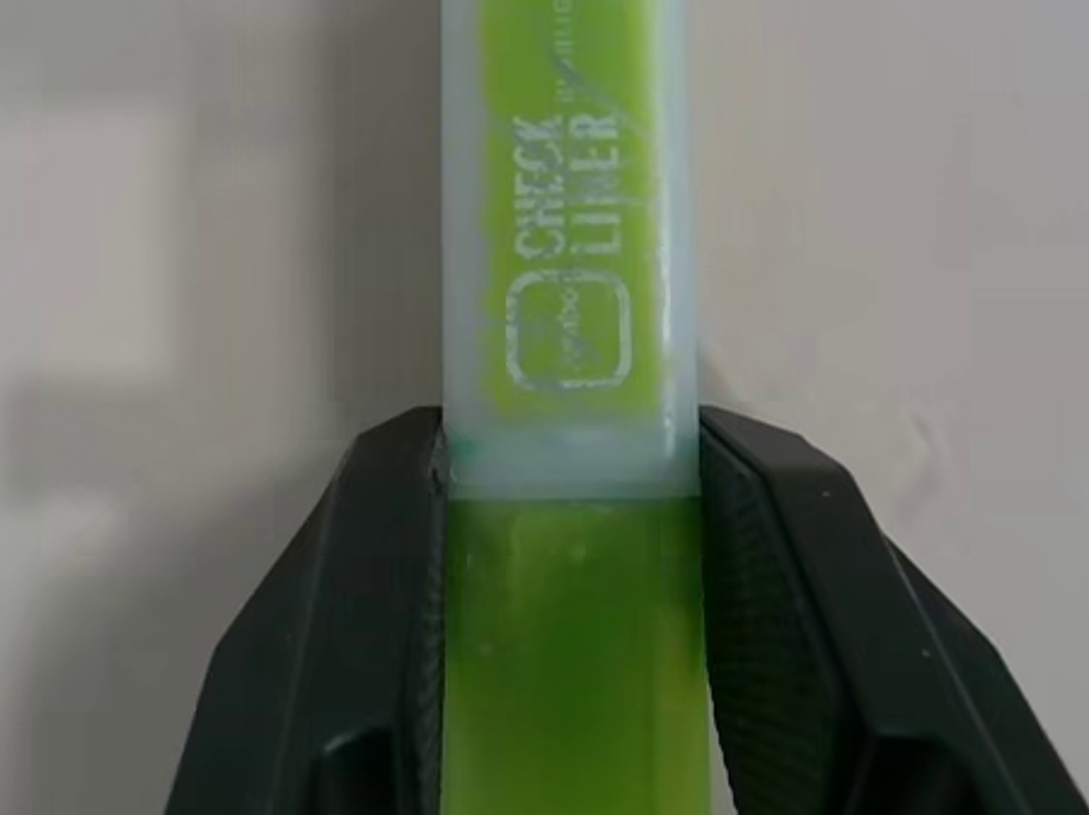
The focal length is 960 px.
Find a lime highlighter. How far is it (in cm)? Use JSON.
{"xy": [579, 714], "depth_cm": 8.7}
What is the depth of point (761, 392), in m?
0.099
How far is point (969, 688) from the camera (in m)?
0.064
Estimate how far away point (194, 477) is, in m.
0.109
